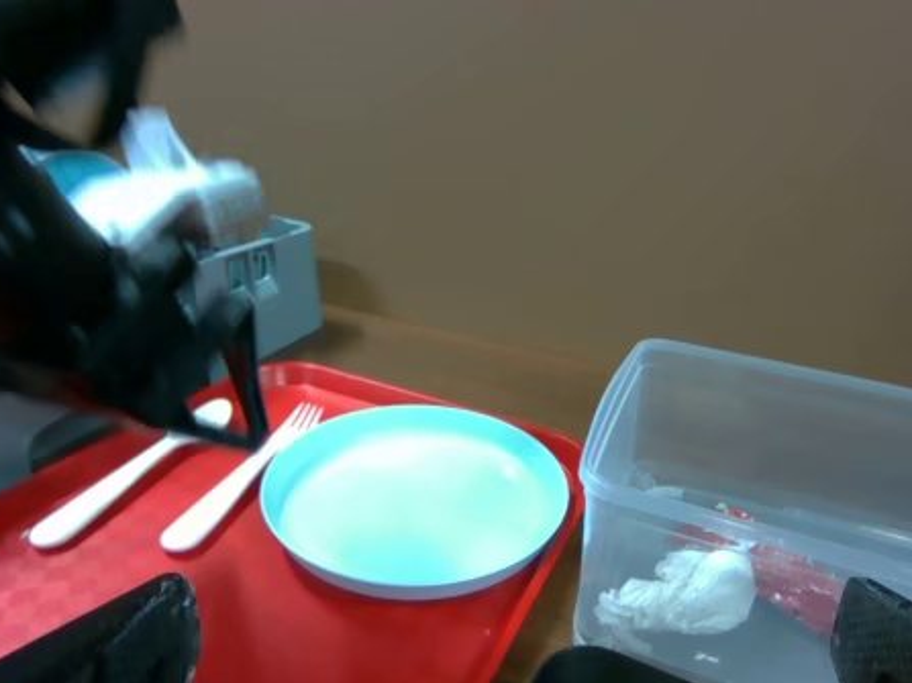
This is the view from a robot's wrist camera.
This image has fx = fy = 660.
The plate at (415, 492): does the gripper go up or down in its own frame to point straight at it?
The gripper should go down.
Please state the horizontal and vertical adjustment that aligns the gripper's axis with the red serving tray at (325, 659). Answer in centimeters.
Move 8.8 cm left and 17.7 cm down.
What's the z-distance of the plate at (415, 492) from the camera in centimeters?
Estimated at 41.7 cm.
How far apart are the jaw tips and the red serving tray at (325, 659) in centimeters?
That's about 24.6 cm.
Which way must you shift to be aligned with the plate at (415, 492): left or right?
The plate at (415, 492)? left.
